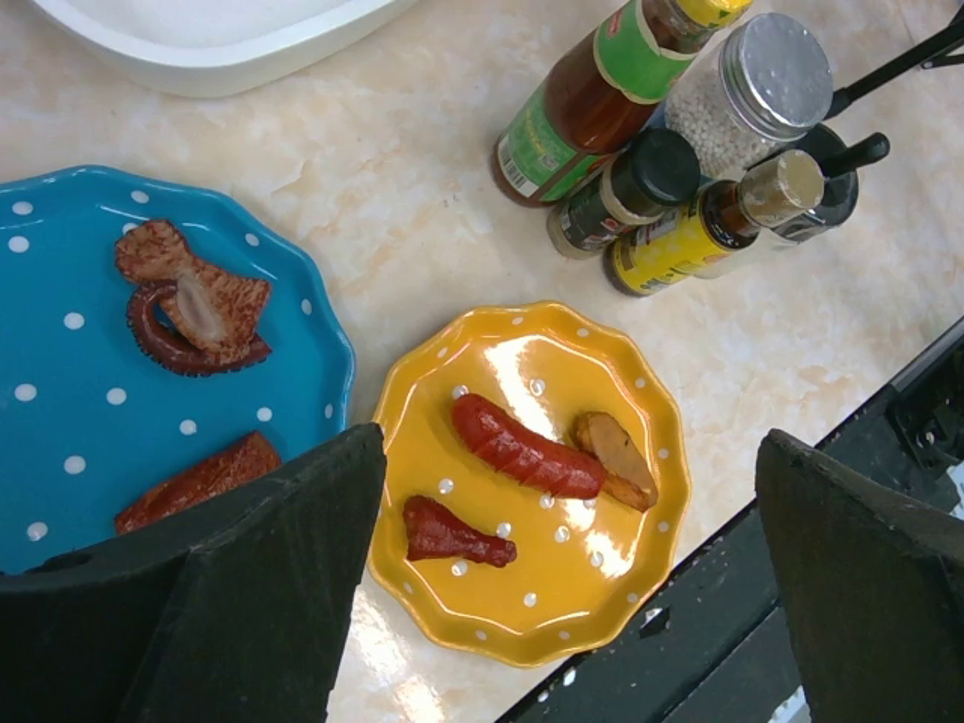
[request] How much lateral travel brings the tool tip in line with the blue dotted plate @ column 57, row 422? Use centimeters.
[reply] 22.1 centimeters to the left.
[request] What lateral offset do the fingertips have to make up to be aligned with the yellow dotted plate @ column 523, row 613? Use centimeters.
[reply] 2.2 centimeters to the left.
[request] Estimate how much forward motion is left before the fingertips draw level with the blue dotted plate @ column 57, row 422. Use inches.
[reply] 3.1 inches.
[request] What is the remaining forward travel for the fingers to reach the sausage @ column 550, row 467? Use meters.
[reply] 0.098 meters.
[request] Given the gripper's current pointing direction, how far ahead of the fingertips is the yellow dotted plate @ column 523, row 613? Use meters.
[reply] 0.043 meters.
